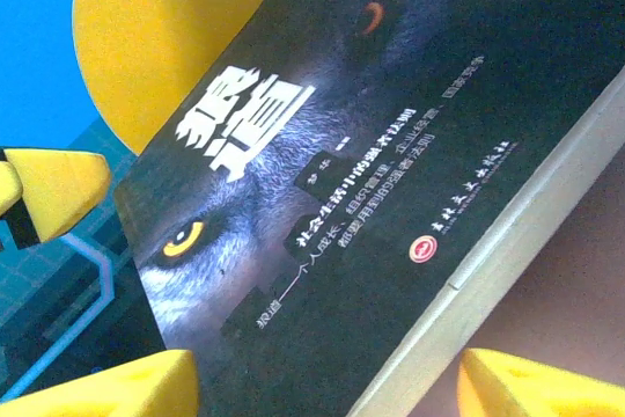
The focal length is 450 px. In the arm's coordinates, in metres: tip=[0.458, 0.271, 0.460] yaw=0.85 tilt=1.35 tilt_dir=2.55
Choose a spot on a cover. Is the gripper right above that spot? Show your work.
Cover: pixel (314, 192)
Spot straight below the gripper: (326, 372)
Offset right in the picture ≈ 0.001 m
Offset up in the picture ≈ 0.050 m
Picture right, in the arm's axes = (cos(yaw), sin(yaw)) = (cos(0.85), sin(0.85)) = (0.660, 0.751)
Picture up, in the arm's axes = (-sin(yaw), cos(yaw)) = (-0.751, 0.660)
Move = offset right × picture right + offset up × picture up = 0.001 × (0.660, 0.751) + 0.050 × (-0.751, 0.660) = (-0.037, 0.034) m
Goal = tip + move = (0.458, 0.271) + (-0.037, 0.034) = (0.421, 0.305) m
Length of the move = √((-0.037)² + 0.034²) = 0.050 m
Lined up (within 0.02 m)? 0.050 ≥ 0.02, so no
